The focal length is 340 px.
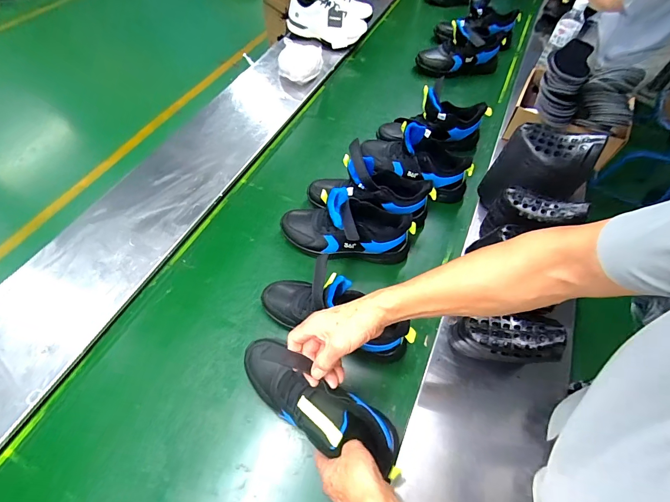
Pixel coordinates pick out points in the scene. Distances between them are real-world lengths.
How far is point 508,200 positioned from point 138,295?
2.497 ft

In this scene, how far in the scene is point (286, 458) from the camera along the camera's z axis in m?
0.556

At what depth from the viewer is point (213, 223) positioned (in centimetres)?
81.0

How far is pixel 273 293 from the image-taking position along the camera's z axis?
2.214 feet

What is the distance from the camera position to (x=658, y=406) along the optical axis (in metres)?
0.257

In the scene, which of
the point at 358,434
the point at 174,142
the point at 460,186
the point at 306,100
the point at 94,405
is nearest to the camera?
the point at 358,434

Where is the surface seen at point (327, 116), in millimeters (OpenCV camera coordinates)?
(-24, -423, 1067)

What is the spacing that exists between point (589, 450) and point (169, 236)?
77.4 cm

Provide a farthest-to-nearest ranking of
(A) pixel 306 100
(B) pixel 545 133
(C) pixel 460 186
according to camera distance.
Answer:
(A) pixel 306 100 → (C) pixel 460 186 → (B) pixel 545 133

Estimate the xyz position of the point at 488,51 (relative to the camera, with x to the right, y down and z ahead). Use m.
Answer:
(0.503, -0.657, 1.117)

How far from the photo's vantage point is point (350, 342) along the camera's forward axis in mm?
431

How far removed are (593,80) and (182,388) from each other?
105.2 cm

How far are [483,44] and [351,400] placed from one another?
1136mm

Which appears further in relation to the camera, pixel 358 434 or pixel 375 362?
pixel 375 362

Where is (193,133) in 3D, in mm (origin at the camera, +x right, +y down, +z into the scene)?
(-400, -331, 962)

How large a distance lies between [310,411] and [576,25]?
1.249 metres

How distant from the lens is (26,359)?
59.9cm

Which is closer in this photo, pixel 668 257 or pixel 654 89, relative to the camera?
pixel 668 257

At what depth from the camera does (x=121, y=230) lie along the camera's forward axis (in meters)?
0.760

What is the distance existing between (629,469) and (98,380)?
2.372 feet

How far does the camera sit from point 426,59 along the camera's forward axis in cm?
116.7

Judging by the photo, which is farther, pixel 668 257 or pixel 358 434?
pixel 358 434

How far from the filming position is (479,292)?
1.300ft
